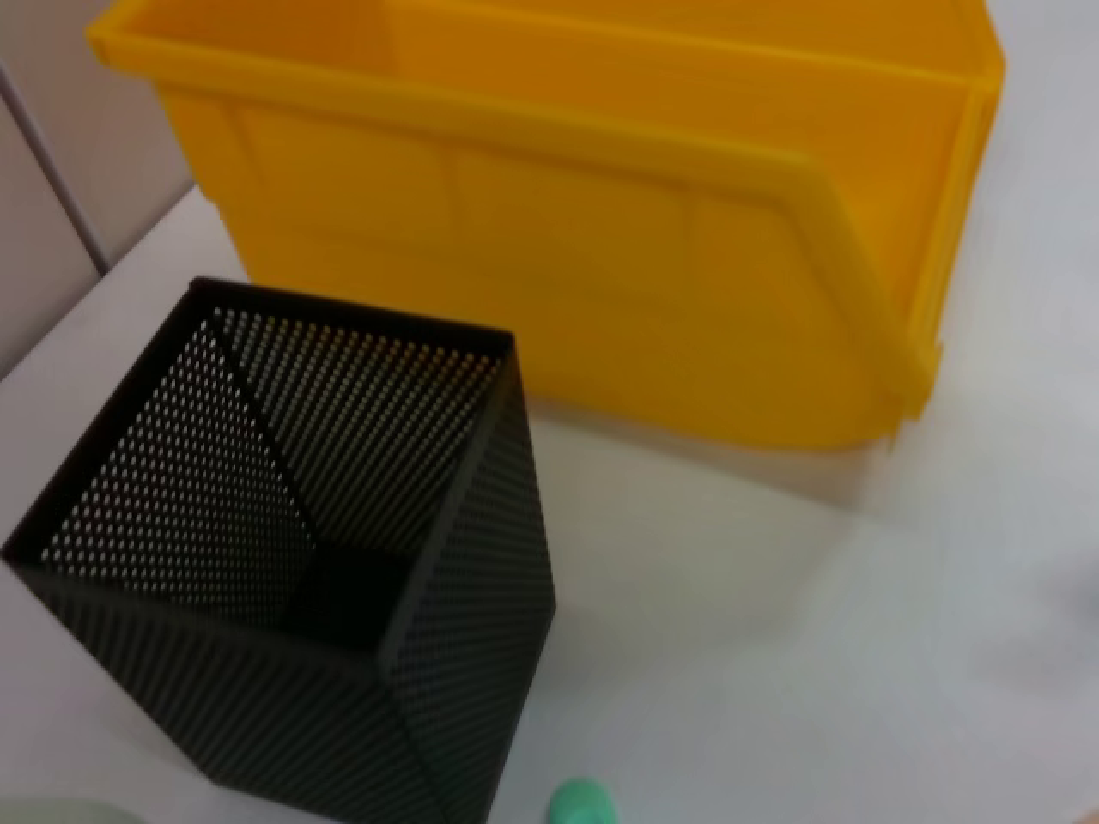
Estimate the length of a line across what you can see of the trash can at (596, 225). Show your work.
Actual size ≈ 21.1 cm
Opposite edges: (227, 225), (962, 225)
Apparent size = 962 - 227 = 735 px
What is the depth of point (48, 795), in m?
0.27
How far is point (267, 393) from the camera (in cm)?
24.1
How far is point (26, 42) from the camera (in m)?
0.33
